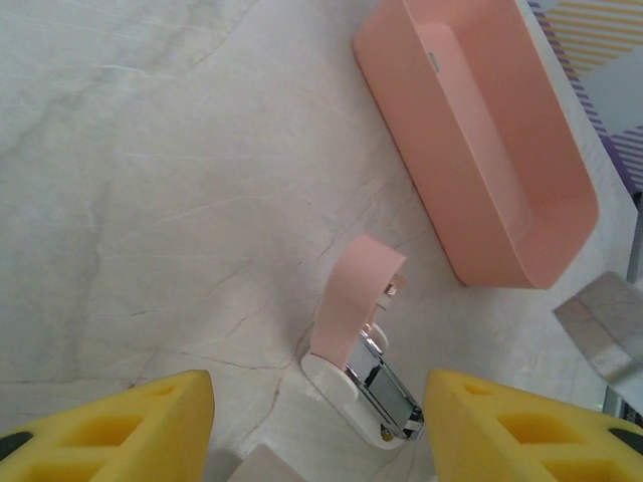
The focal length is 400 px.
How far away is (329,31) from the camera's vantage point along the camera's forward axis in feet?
0.71

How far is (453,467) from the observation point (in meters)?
0.08

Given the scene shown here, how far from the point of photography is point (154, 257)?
0.14 m

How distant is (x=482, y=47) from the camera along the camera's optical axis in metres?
0.28

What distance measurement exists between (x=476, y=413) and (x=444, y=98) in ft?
0.52

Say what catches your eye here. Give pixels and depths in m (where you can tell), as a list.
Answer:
- tray (502,201)
- marbled desk (151,201): 0.143 m
- pink stapler (354,301): 0.113 m

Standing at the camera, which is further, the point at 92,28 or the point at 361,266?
the point at 92,28

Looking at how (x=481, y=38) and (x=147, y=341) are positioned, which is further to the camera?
(x=481, y=38)

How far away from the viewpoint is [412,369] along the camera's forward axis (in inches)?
7.88

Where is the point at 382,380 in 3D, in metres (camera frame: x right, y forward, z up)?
(0.027, 0.162, -0.057)

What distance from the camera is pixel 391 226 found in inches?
8.36

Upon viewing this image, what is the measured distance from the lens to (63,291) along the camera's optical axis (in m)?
0.12

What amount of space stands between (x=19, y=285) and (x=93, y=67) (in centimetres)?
8.1

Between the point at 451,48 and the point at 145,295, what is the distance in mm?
271

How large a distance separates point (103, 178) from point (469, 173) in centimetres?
16.0

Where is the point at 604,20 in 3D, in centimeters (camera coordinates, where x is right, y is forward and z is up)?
(31.8, 43.1, 24.5)

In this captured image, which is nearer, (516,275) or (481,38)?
(516,275)

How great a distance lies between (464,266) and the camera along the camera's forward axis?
22.6 cm
